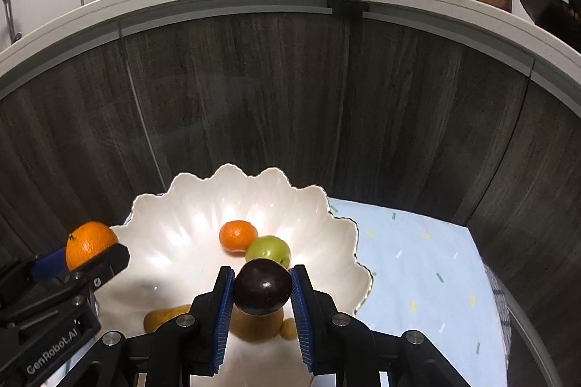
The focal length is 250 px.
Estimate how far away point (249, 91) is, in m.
0.438
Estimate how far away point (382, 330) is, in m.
0.226
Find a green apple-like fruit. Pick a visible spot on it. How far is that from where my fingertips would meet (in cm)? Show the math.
Where the fingertips would meet: at (263, 276), depth ≈ 12.9 cm
Green apple-like fruit: at (270, 247), depth ≈ 25.3 cm
Ahead = object depth - fingertip depth = 25.3 - 12.9 = 12.4 cm
Right of the fingertips ≈ 0.8 cm
Down from the fingertips ≈ 0.4 cm
Straight-line distance = √(ahead² + right² + down²) = √(12.4² + 0.8² + 0.4²) = 12.4 cm
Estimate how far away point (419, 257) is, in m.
0.283
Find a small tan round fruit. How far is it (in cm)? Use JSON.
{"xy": [288, 327], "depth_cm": 21.6}
